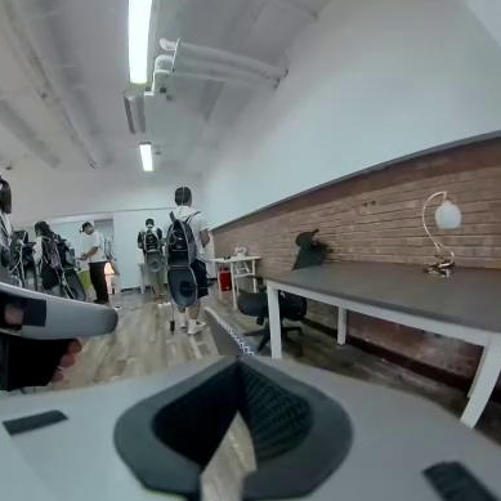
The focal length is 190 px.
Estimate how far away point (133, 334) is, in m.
2.090
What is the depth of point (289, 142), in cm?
176.0
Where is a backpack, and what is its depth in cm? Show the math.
Location: (182, 250)
Edges: (182, 265), (183, 219)
Size in pixels = √((183 - 182)² + (265 - 219)²) = 46 px
True size ≈ 45.3 cm
Depth = focal length × true size / size in pixels = 190 × 45.3 / 46 = 187.1 cm
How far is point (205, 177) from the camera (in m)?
4.784
